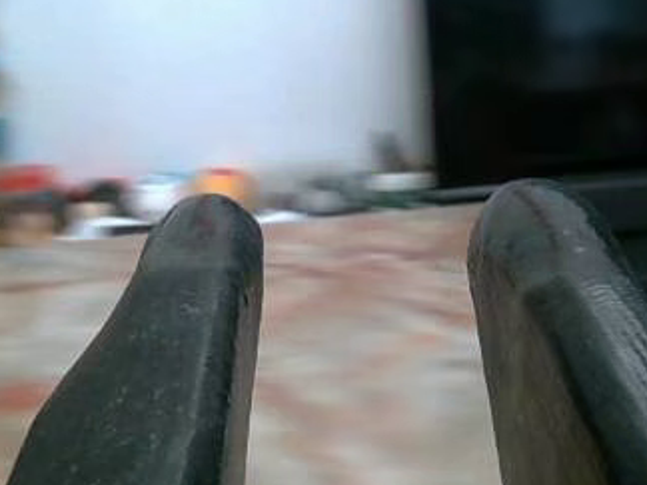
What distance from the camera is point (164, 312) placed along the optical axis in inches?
2.77

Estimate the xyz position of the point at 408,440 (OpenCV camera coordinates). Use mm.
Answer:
(44, 101, 421)

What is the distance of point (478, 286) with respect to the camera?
104mm

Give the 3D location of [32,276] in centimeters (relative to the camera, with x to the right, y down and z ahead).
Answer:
(-29.2, 3.4, 80.7)

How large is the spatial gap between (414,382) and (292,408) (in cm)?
7.4

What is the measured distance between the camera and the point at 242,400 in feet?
0.238

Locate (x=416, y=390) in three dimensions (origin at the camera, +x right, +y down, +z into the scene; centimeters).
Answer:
(5.4, 8.5, 47.1)

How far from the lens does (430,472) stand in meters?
0.395

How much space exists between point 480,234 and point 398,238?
674mm

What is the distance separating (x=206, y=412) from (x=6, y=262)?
842 millimetres

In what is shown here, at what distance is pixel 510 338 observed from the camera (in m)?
0.085

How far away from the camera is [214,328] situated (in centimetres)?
6.9

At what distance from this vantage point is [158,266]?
7.8 centimetres

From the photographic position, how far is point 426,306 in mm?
585

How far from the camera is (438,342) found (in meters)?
0.526
